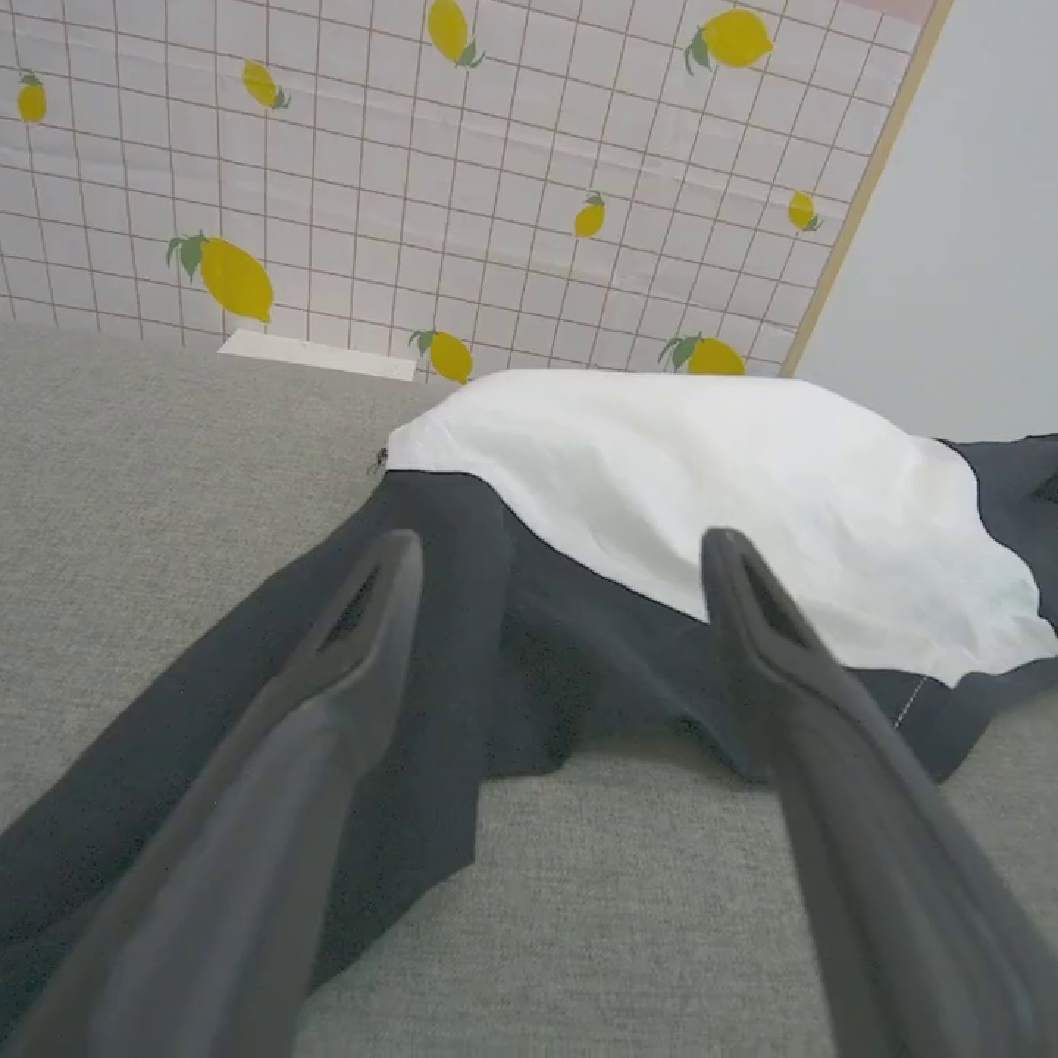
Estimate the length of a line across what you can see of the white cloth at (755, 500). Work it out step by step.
Physical size ≈ 26.3 cm
Edge pixels: (443, 402), (1037, 590)
Size in pixels = sqrt((1037 - 443)^2 + (590 - 402)^2) = 623 px
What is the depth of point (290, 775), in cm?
6.6
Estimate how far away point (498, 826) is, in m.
0.180
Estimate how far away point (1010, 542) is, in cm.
34.2
